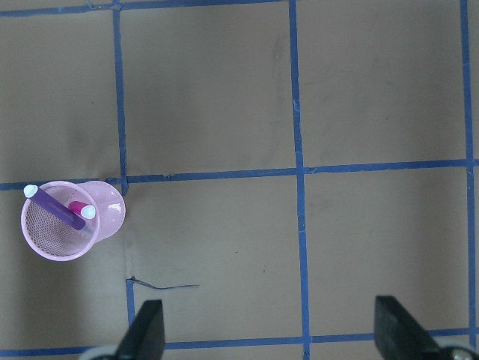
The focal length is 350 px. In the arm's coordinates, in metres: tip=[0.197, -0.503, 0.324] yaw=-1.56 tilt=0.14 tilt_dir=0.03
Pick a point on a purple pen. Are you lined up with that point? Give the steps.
Purple pen: pixel (32, 191)
Going straight down, the gripper lands at: (251, 228)
Gap right in the picture ≈ -0.234 m
Gap up in the picture ≈ 0.058 m
Picture right, in the arm's axes = (cos(yaw), sin(yaw)) = (cos(-1.56), sin(-1.56)) = (0.011, -1.000)
Picture up, in the arm's axes = (-sin(yaw), cos(yaw)) = (1.000, 0.011)
Move = gap right × picture right + gap up × picture up = -0.234 × (0.011, -1.000) + 0.058 × (1.000, 0.011) = (0.055, 0.235) m
New position = tip + move = (0.197, -0.503) + (0.055, 0.235) = (0.252, -0.268) m
Length of the move = √(0.055² + 0.235²) = 0.241 m
Lined up (within 0.02 m)? 0.241 ≥ 0.02, so no
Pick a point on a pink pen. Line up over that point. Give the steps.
Pink pen: pixel (84, 211)
Going straight down, the gripper lands at: (251, 228)
Gap right in the picture ≈ -0.187 m
Gap up in the picture ≈ 0.034 m
Picture right, in the arm's axes = (cos(yaw), sin(yaw)) = (cos(-1.56), sin(-1.56)) = (0.011, -1.000)
Picture up, in the arm's axes = (-sin(yaw), cos(yaw)) = (1.000, 0.011)
Move = gap right × picture right + gap up × picture up = -0.187 × (0.011, -1.000) + 0.034 × (1.000, 0.011) = (0.032, 0.187) m
New position = tip + move = (0.197, -0.503) + (0.032, 0.187) = (0.229, -0.316) m
Length of the move = √(0.032² + 0.187²) = 0.190 m
Lined up before moving (within 0.02 m)? 0.190 ≥ 0.02, so no
